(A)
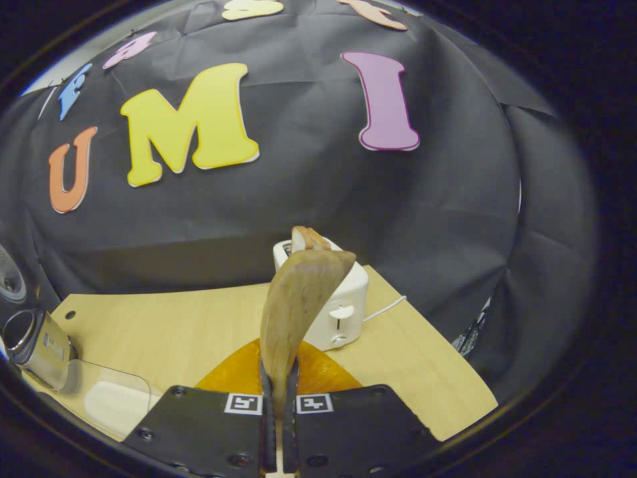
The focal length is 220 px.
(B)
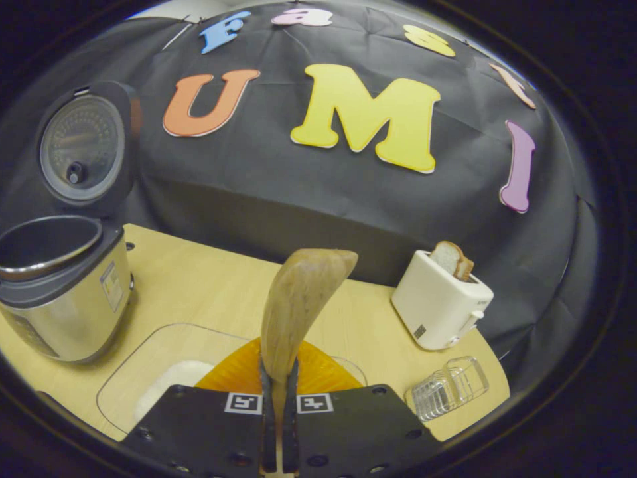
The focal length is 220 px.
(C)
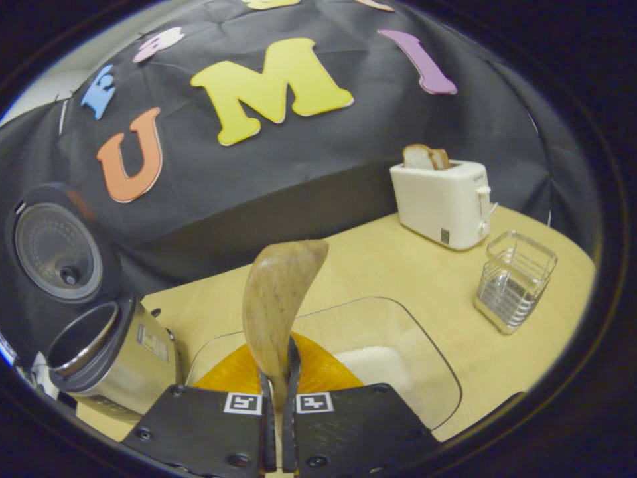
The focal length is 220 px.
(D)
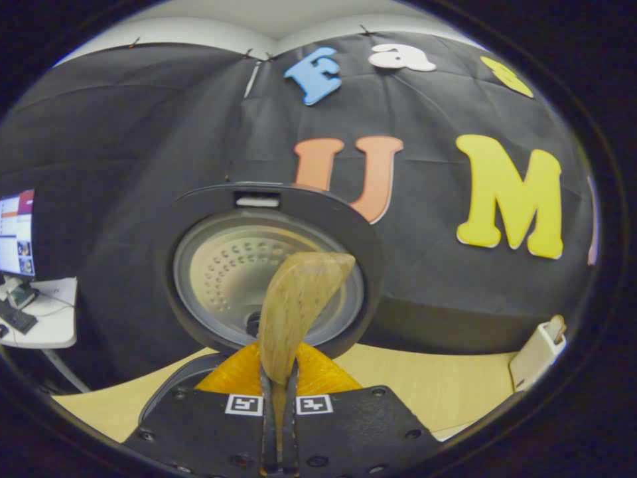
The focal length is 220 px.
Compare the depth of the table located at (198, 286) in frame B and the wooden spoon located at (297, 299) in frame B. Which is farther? Looks like the table.
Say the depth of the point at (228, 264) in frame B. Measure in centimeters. 49.2 cm or so.
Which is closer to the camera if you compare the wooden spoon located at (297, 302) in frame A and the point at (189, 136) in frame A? Looks like the wooden spoon located at (297, 302) in frame A.
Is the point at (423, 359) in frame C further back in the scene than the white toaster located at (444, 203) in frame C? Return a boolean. False
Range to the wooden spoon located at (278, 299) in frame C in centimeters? 8.4 cm or so.
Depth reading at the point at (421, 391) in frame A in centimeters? About 22.9 cm from the camera.
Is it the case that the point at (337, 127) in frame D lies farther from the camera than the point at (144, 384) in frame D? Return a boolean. True
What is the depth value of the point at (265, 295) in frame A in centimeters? Its depth is about 51.2 cm.
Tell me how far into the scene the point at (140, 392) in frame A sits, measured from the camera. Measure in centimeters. The point at (140, 392) in frame A sits about 17.5 cm away.
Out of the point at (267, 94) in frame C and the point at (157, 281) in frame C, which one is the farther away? The farther one is the point at (157, 281) in frame C.
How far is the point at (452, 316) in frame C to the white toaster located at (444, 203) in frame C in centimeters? Estimated: 22.2 cm.
